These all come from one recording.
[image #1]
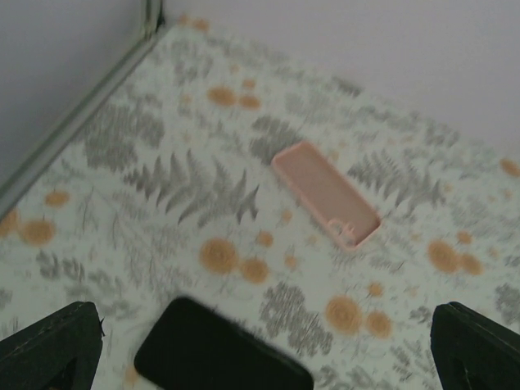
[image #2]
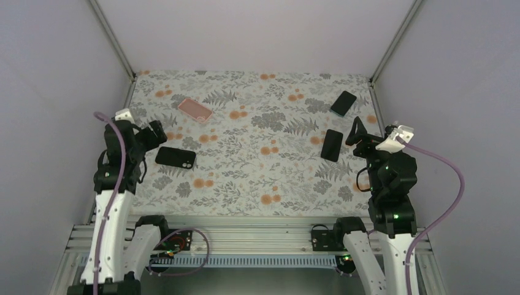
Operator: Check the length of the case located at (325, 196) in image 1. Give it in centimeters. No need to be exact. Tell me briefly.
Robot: Taking its longest dimension, the case located at (325, 196) in image 1 measures about 15 cm.
